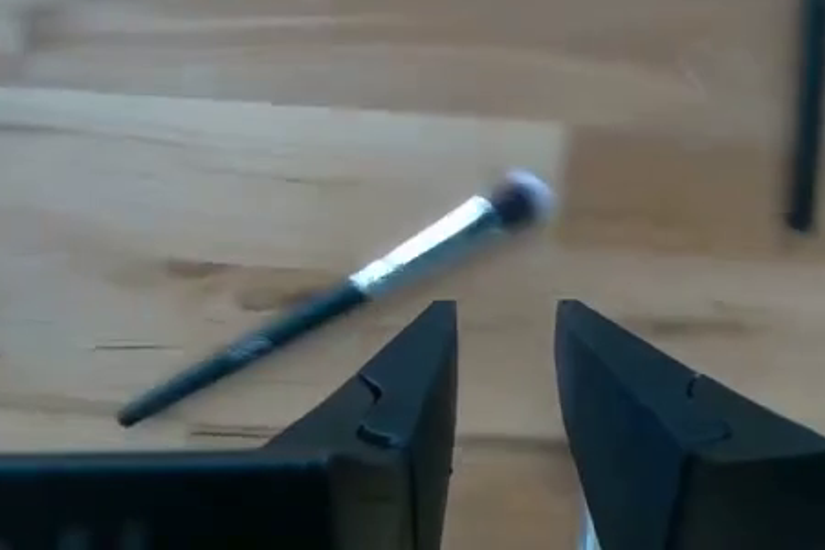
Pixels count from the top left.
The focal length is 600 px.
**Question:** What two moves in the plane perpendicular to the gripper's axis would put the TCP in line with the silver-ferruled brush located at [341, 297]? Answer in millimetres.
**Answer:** Left 43 millimetres, down 23 millimetres

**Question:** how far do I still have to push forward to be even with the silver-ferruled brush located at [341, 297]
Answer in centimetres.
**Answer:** 5.2 centimetres

